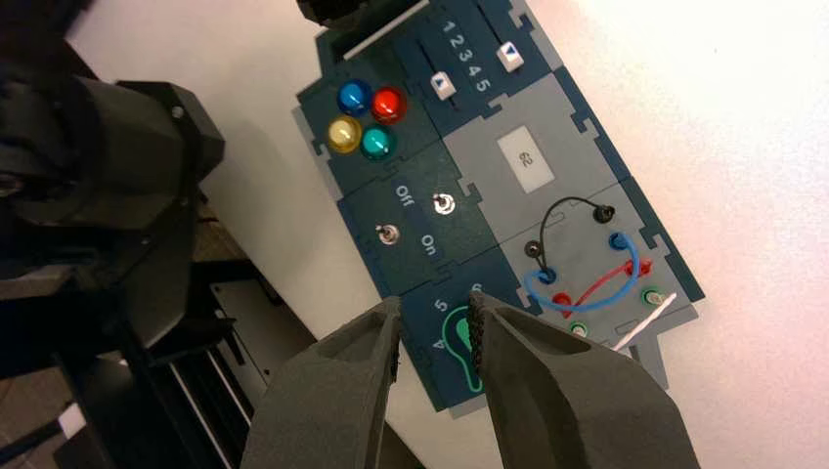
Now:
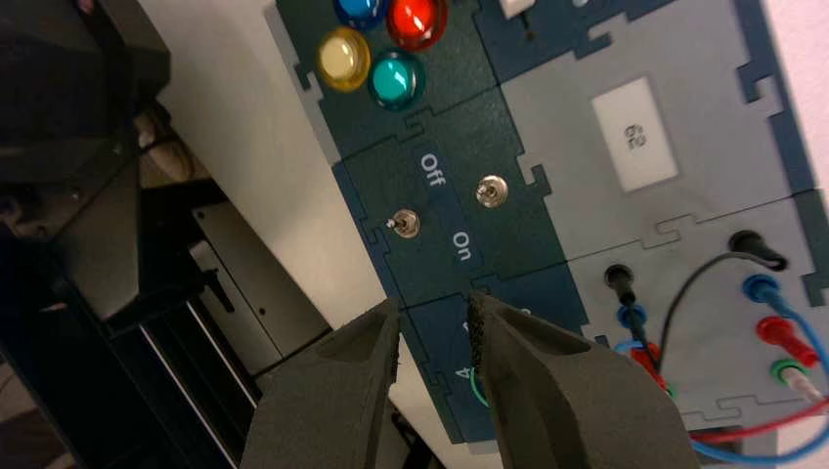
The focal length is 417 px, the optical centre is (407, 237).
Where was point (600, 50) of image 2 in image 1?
[496, 113]
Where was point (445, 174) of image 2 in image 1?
[413, 197]
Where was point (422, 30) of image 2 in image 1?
[392, 113]
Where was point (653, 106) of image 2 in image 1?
[532, 141]
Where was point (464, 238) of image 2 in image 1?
[430, 239]
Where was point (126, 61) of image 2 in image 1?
[197, 146]
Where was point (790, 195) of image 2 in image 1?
[617, 182]
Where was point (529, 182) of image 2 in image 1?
[467, 195]
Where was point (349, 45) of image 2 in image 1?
[347, 124]
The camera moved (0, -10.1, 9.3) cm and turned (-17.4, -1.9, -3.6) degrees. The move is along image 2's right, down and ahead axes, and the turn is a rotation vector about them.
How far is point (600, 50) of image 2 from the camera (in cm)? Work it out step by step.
Match in image 1: (496, 113)
Lens distortion: small
Corrected for the turn = (496, 113) rotated by (17.4, 1.9, 3.6) degrees = (539, -38)
Shift in y = -38 - 50 = -88 px
Pixels from centre = -38 - 237 = -275 px
Depth = (focal length * move down - pixels from centre * move ahead) / shift = (417 * (-10.1) - (-275) * 9.3) / (-88) = (-4211.7 - (-2557.5)) / (-88) = -1654.2 / (-88) = 18.8 cm
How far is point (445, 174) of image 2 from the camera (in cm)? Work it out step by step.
Match in image 1: (413, 197)
Lens distortion: small
Corrected for the turn = (413, 197) rotated by (17.4, 1.9, 3.6) degrees = (435, 62)
Shift in y = 62 - 174 = -112 px
Pixels from centre = 62 - 237 = -175 px
Depth = (focal length * move down - pixels from centre * move ahead) / shift = (417 * (-10.1) - (-175) * 9.3) / (-112) = (-4211.7 - (-1627.5)) / (-112) = -2584.2 / (-112) = 23.1 cm
